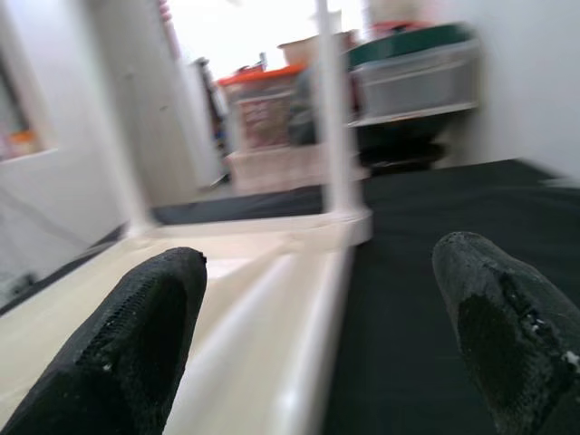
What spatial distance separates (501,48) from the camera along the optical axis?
0.790 meters

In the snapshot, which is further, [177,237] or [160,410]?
[177,237]

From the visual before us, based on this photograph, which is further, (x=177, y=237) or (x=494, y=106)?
(x=494, y=106)

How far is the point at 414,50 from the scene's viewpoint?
882 millimetres

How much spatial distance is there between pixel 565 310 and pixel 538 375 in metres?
0.012

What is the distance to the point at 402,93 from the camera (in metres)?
0.918

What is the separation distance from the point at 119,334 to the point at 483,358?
70mm

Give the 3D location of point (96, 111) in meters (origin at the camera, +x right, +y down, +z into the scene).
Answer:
(-0.257, -0.137, 0.484)

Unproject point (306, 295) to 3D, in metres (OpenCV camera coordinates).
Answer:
(0.014, 0.070, 0.315)

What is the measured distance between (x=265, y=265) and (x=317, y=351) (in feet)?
0.482

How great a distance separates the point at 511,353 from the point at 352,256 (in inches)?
13.95

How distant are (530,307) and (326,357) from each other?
20.9cm

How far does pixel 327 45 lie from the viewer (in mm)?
378

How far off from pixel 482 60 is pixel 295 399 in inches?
36.72

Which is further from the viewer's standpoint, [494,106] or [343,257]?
[494,106]

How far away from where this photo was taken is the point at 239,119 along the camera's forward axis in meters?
1.382

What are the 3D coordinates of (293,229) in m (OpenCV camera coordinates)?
(0.004, 0.020, 0.455)

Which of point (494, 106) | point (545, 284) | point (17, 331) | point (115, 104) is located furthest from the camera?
point (494, 106)

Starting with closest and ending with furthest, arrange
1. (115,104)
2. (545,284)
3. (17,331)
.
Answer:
1. (545,284)
2. (17,331)
3. (115,104)

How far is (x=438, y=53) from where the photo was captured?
873mm

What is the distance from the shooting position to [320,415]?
22.1 cm

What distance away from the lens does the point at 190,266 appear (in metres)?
0.088

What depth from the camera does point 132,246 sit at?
50.9 centimetres
